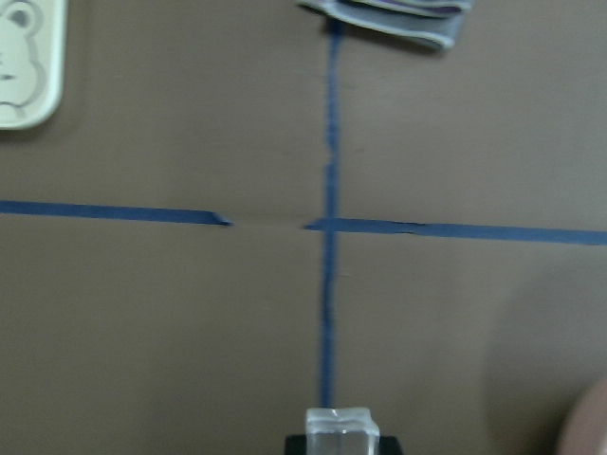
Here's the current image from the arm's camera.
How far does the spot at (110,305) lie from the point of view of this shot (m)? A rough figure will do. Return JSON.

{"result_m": 0.33}

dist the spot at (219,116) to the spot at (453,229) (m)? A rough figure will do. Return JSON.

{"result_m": 0.20}

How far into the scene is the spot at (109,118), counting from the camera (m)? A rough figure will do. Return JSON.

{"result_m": 0.34}

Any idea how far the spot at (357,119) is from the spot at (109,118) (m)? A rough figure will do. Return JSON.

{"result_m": 0.19}

